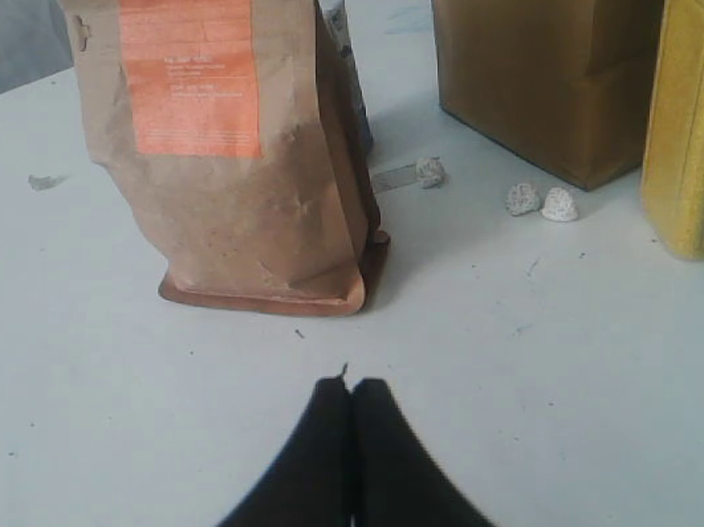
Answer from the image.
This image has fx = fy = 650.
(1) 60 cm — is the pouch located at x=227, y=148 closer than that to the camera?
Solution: yep
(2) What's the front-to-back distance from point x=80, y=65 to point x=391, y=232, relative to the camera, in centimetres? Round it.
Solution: 10
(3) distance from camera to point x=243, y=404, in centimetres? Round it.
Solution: 30
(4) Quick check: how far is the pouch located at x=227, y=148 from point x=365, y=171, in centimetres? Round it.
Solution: 8
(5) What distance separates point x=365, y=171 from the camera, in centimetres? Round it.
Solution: 33
